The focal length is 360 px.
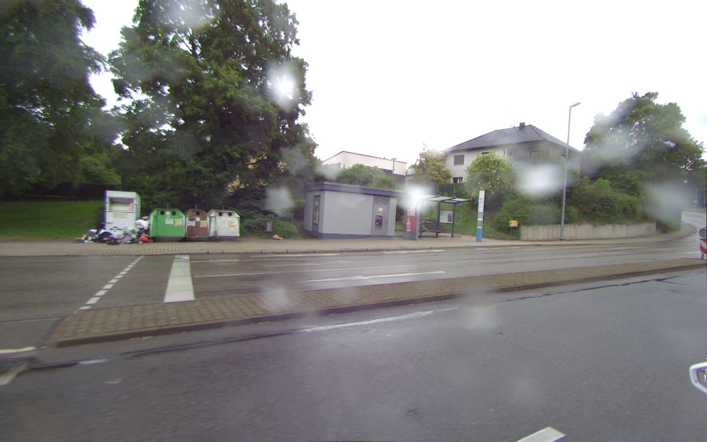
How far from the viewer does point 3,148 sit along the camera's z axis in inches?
608

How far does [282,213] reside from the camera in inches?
880

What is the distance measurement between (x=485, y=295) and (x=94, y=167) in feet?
157

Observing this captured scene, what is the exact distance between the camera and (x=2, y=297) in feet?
20.1

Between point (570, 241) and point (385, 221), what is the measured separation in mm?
14129

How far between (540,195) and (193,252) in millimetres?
25754

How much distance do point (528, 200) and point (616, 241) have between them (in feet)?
25.4

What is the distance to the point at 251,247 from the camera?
16436mm

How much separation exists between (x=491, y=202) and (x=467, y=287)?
2674 centimetres

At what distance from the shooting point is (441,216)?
26.6 meters

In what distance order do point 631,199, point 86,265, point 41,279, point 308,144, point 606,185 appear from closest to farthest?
point 41,279
point 86,265
point 308,144
point 631,199
point 606,185

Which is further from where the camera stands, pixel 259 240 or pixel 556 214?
pixel 556 214

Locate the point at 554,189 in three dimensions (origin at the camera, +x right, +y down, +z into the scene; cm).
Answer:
(1584, -259, 2896)

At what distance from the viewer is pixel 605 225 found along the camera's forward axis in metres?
32.2

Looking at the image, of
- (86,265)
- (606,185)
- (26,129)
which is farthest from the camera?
(606,185)

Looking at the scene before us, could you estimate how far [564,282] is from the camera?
8955 millimetres

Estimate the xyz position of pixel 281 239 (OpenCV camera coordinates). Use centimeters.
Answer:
(-412, 82, 2003)

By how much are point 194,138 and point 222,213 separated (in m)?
5.11

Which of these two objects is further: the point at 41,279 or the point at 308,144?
the point at 308,144

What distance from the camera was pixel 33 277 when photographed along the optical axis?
7.87 m

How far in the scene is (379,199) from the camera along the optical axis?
24.4 meters

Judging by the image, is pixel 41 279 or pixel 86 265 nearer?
pixel 41 279

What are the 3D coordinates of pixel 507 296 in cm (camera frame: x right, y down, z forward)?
(304, 141, 730)
